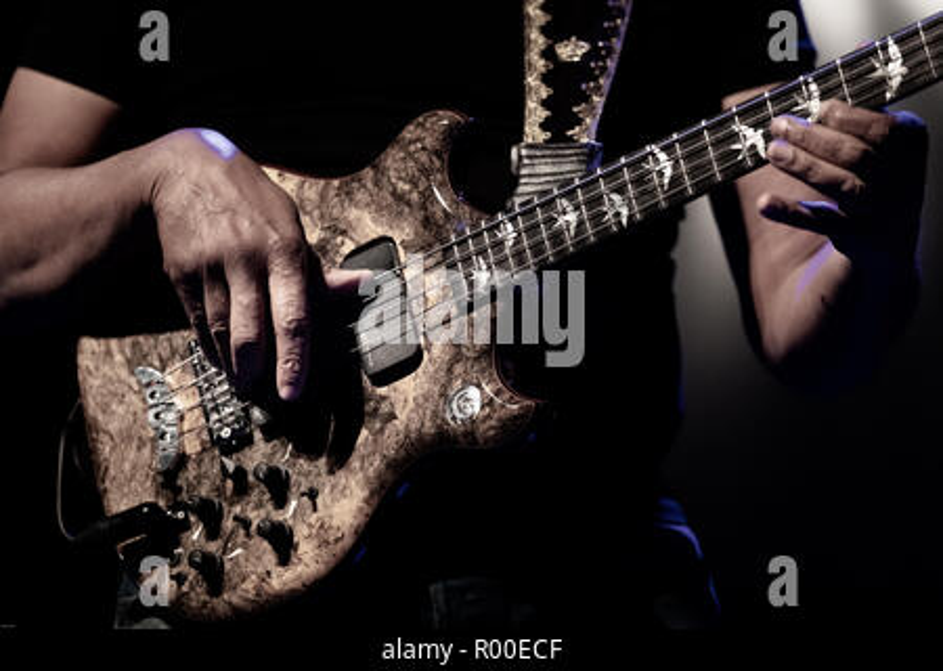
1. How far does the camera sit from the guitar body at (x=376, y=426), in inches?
33.3
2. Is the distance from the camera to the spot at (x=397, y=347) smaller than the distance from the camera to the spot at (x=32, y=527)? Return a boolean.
true
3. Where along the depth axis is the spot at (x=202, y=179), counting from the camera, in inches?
33.8
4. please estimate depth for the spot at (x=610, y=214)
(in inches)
31.4
